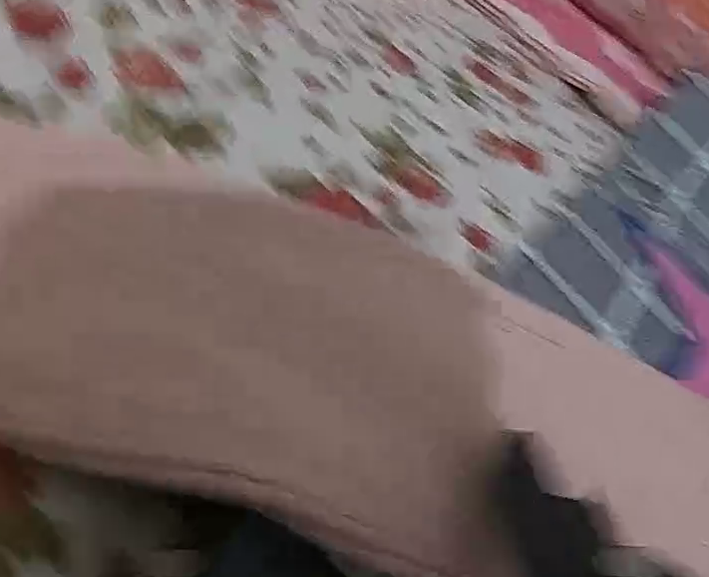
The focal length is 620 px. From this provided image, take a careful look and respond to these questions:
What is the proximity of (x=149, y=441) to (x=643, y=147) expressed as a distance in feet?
1.00

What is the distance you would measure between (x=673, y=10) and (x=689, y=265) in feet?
0.77

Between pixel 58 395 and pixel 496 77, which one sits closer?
pixel 58 395

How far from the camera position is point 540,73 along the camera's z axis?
0.35m

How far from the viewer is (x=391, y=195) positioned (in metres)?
0.18

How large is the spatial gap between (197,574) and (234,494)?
1.6cm

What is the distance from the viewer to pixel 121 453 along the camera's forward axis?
0.303 feet

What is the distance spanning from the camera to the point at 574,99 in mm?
337

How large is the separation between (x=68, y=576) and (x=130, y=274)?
2.23 inches

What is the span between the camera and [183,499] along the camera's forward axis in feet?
0.33

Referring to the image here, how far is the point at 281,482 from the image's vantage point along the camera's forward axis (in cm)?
9.9

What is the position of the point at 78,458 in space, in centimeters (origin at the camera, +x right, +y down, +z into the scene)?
(-4.6, 2.8, 9.1)

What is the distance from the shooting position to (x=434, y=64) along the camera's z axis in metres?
0.28

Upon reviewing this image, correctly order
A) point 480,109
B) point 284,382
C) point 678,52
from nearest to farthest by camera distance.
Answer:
point 284,382, point 480,109, point 678,52

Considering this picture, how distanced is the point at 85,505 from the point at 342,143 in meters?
0.14

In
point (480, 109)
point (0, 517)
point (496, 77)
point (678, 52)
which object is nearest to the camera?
point (0, 517)

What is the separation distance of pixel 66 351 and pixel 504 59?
31.2cm

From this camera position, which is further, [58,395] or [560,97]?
[560,97]

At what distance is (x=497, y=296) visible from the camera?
0.501 ft

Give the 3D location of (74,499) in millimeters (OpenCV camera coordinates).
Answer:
(-49, 36, 94)

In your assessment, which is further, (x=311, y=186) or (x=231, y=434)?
(x=311, y=186)

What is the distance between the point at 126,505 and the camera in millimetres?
97

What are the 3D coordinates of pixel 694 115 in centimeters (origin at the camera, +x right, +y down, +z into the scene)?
(19.8, -10.2, 31.0)
